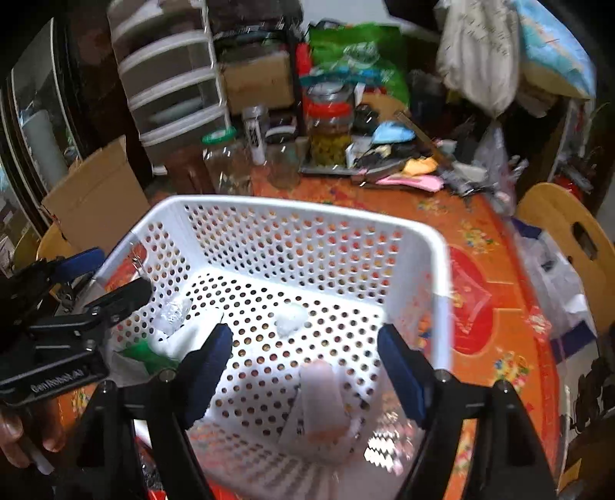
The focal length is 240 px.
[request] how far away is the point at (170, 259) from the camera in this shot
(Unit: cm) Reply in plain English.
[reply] 28 centimetres.
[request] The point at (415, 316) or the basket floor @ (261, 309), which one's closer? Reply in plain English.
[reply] The point at (415, 316) sits closer.
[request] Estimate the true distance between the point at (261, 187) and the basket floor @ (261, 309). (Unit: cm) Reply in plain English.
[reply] roughly 30 centimetres
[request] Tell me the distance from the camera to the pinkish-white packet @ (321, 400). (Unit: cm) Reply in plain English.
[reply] Around 19 centimetres.
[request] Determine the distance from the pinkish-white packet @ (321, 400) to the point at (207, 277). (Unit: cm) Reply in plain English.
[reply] It's about 23 centimetres.
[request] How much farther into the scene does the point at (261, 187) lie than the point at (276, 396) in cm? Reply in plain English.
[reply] Estimated 27 centimetres.
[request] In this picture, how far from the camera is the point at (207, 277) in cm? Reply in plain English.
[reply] 32 centimetres or so.
